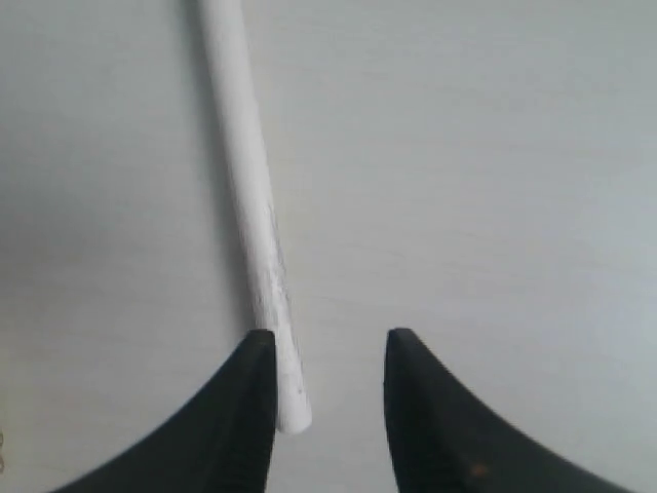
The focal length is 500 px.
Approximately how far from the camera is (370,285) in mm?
195

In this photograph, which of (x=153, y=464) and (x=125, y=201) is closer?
(x=153, y=464)

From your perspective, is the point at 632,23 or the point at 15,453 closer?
the point at 632,23

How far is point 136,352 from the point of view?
7.95 inches

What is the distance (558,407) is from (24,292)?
0.700 ft

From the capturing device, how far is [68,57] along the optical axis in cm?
19.0

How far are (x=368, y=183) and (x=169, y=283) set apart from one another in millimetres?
86

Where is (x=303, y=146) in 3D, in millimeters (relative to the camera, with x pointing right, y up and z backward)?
(-9, 30, -190)

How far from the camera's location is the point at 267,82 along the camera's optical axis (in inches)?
7.39

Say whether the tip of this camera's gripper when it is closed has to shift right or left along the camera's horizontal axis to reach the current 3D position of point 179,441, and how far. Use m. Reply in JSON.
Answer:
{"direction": "left", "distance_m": 0.023}

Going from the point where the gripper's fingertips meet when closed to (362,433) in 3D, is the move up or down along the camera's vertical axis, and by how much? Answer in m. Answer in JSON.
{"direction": "down", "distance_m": 0.048}

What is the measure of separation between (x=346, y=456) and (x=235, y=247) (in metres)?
0.10

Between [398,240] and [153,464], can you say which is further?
[398,240]

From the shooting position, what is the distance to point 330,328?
0.648 feet

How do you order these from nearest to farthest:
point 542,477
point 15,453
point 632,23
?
point 542,477
point 632,23
point 15,453

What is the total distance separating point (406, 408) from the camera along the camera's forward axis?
9.5 cm

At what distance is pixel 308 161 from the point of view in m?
0.19

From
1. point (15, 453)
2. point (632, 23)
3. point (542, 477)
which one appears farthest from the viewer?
point (15, 453)

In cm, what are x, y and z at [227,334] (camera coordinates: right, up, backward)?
(-3.9, -4.2, -19.9)

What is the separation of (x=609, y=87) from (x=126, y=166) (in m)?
0.18

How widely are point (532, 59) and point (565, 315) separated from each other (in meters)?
0.10

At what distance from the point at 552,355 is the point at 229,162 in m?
0.14

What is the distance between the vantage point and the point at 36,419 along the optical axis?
0.680 ft

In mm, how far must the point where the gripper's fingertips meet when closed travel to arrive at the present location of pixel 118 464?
61

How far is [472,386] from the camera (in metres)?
0.20

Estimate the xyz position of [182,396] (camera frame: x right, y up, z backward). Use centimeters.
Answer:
(-5.8, -6.8, -20.3)

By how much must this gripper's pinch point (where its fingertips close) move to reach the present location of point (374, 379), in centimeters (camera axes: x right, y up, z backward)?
(1.7, -2.6, -7.9)
